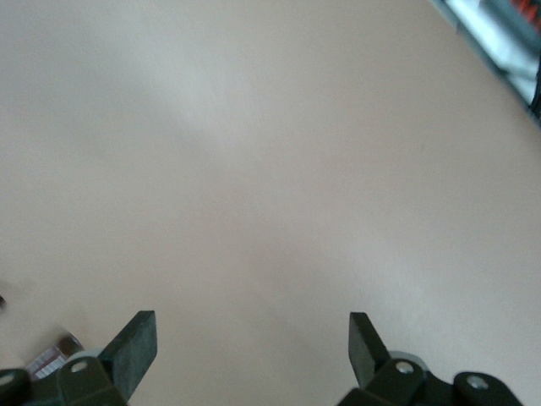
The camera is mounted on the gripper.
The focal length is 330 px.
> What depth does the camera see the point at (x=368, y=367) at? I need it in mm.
~119 millimetres.
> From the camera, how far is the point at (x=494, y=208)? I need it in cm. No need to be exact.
~39 centimetres.
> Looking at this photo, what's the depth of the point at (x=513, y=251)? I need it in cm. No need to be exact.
~40 centimetres.
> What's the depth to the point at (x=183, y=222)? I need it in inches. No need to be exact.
~15 inches.
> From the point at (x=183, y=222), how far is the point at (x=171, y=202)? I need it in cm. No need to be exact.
~3 centimetres.
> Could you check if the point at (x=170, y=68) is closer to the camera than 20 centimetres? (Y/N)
N.
